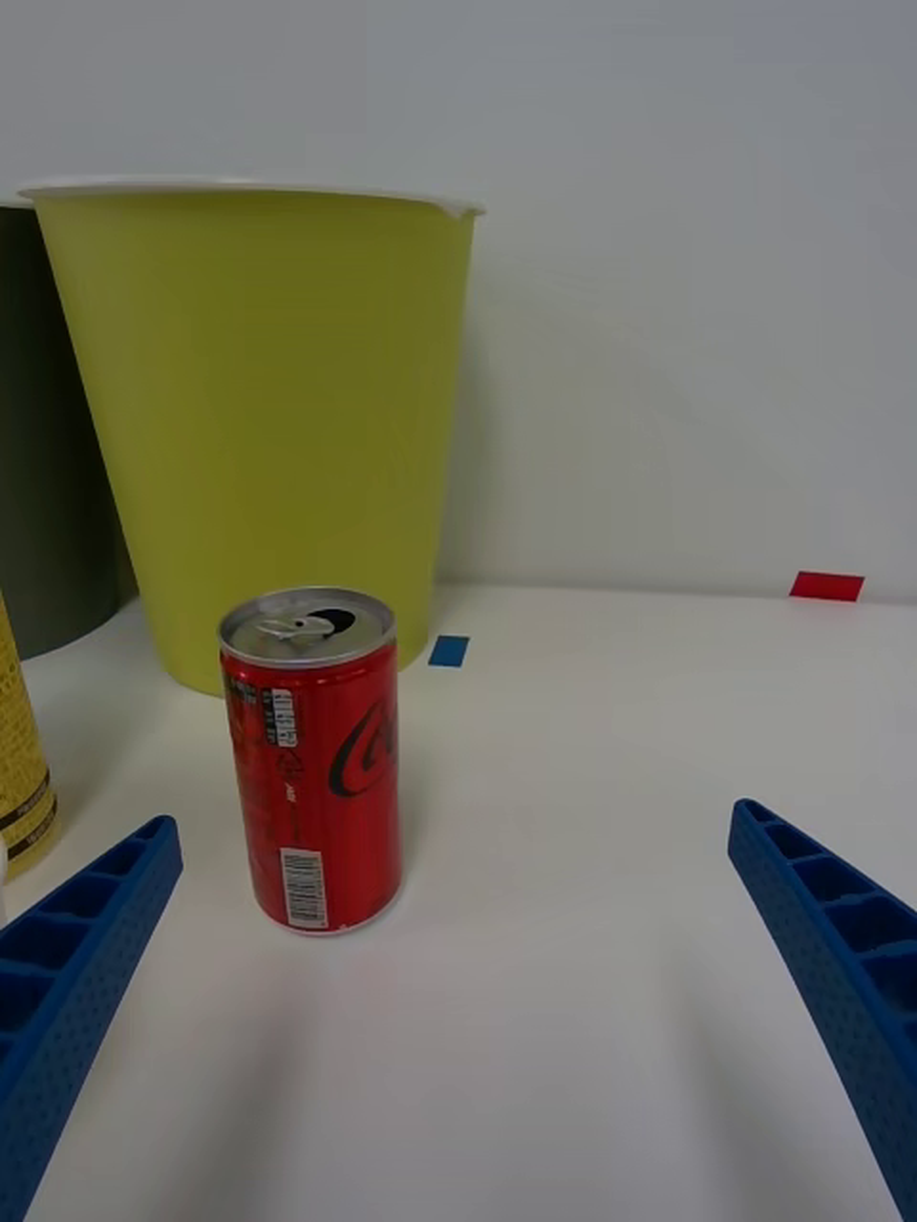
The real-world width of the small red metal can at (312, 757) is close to 1.9 inches.
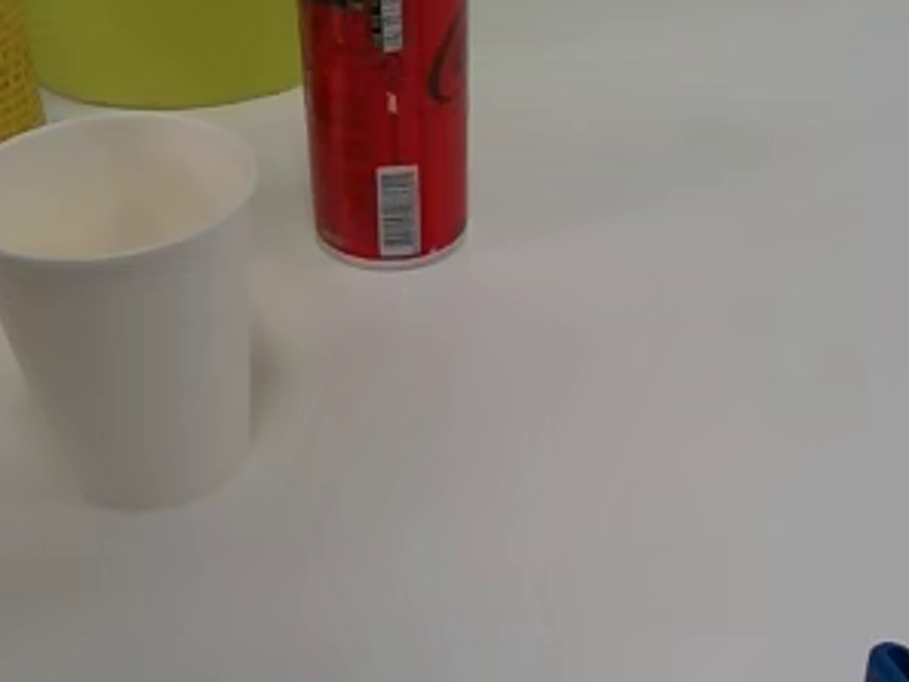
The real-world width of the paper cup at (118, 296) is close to 2.4 inches.
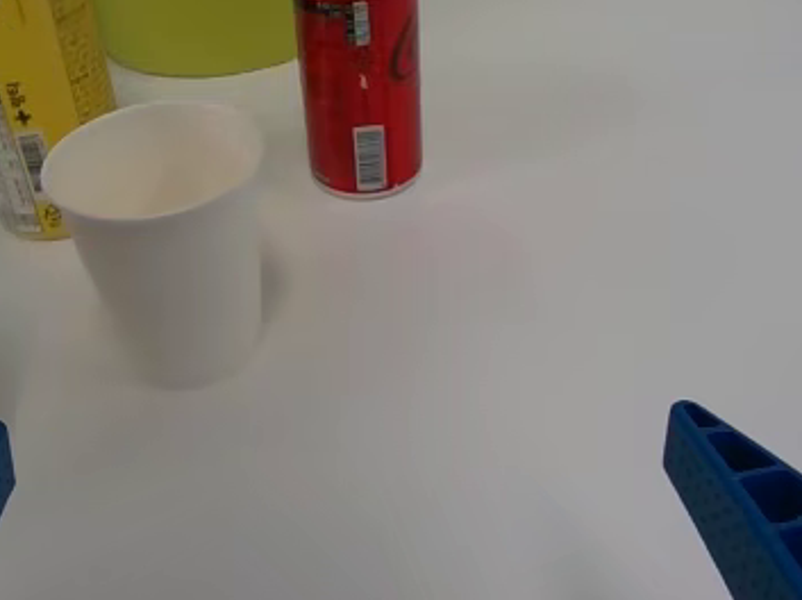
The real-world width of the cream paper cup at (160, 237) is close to 2.4 inches.
